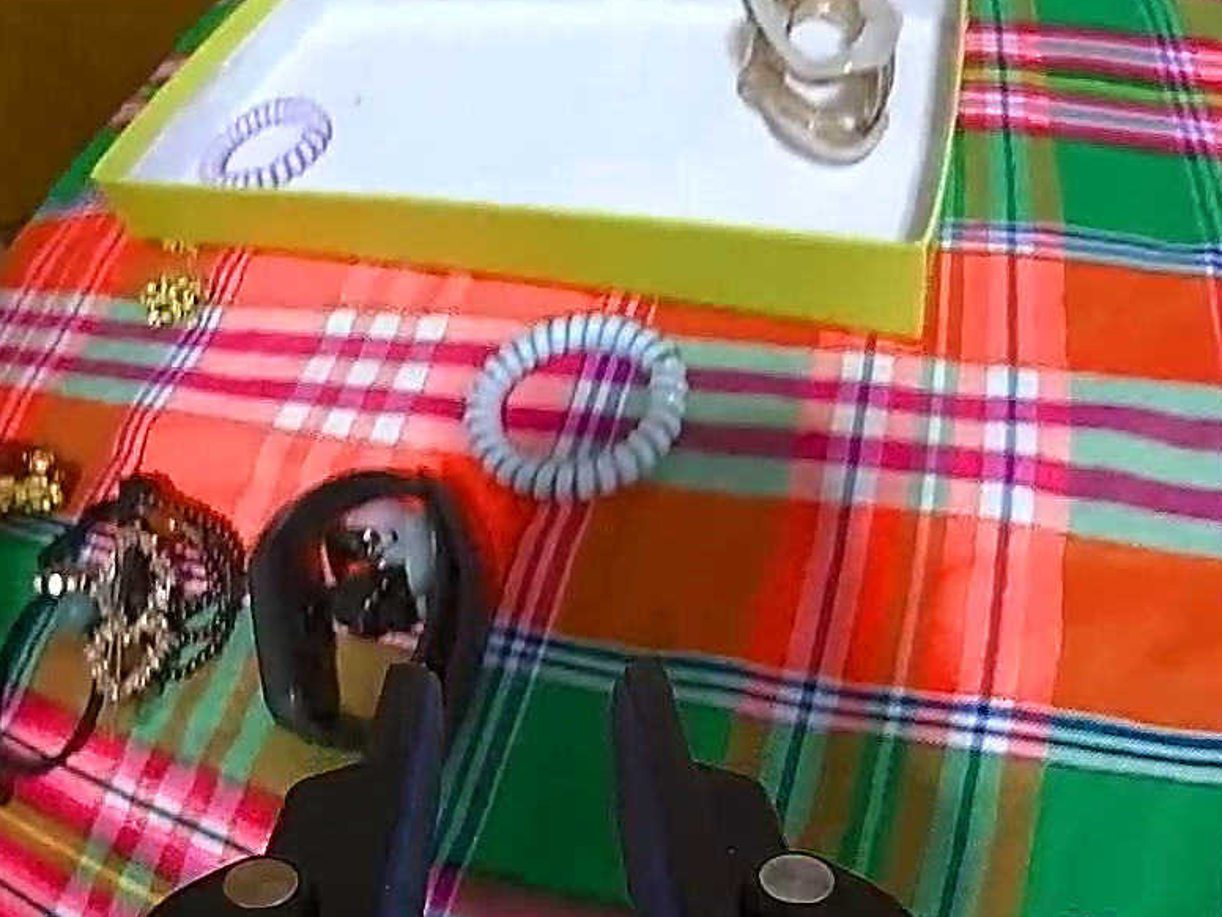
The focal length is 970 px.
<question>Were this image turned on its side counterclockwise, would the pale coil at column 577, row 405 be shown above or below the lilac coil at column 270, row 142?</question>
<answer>Above</answer>
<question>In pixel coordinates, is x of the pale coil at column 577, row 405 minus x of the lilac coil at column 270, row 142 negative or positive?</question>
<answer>Positive</answer>
